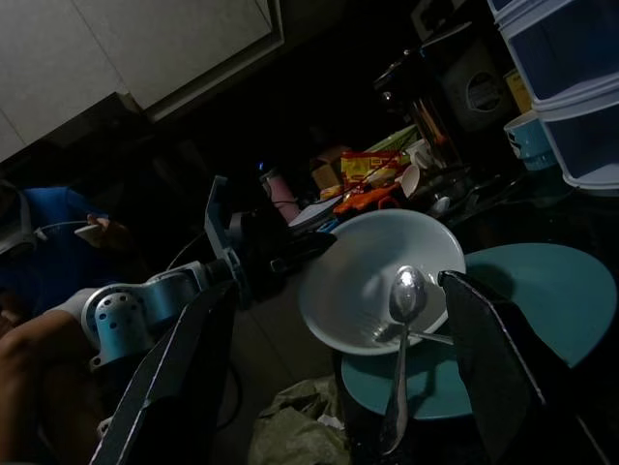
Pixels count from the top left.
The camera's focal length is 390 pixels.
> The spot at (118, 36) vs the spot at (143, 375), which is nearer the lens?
The spot at (143, 375)
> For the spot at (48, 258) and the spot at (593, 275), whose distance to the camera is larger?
The spot at (48, 258)
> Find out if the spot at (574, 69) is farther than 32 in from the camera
No
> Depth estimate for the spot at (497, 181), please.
25.6 in
